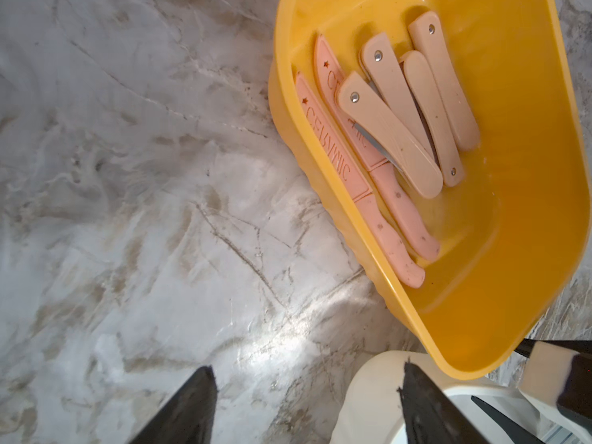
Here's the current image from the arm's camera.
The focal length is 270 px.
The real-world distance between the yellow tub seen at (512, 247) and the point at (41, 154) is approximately 13in.
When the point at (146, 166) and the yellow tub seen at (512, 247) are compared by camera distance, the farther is the yellow tub seen at (512, 247).
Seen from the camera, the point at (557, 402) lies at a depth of 5in.
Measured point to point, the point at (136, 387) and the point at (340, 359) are 5in apart.
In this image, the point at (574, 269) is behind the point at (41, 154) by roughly 2in.
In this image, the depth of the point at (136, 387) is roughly 7in.
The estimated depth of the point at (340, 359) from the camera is 8in.
